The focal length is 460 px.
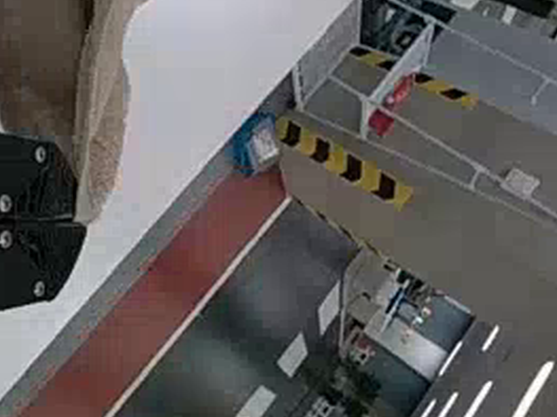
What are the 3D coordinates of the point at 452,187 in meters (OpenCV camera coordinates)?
(0.800, -0.097, 2.215)

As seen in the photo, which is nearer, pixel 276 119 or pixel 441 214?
pixel 441 214

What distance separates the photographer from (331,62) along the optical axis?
98.56 inches

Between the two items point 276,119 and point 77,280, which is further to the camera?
point 276,119

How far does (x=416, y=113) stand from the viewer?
2.434m

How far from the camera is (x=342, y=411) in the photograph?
42.716 ft

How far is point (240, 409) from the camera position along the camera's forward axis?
19.956 ft

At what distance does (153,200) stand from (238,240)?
2.471 metres

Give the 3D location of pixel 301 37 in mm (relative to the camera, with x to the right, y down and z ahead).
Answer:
(29, -232, 631)

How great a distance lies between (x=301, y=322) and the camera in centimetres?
626.3

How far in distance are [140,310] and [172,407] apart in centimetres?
172.1

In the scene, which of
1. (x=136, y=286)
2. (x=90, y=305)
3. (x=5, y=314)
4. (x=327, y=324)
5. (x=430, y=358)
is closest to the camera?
(x=5, y=314)

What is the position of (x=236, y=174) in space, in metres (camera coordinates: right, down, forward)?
(-0.237, -0.183, 2.492)

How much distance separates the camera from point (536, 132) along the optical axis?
2302mm

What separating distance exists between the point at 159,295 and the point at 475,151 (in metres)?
1.791

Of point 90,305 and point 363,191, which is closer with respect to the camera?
point 90,305

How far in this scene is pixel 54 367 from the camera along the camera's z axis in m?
2.013

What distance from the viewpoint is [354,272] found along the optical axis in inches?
282.88

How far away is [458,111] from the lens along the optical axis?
240.6 cm

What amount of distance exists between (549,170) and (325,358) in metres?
8.940

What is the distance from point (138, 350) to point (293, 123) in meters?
1.597

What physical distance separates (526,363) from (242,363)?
4504 mm

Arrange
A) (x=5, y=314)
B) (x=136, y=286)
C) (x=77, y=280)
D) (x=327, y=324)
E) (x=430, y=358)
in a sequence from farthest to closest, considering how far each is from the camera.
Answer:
(x=430, y=358)
(x=327, y=324)
(x=136, y=286)
(x=77, y=280)
(x=5, y=314)
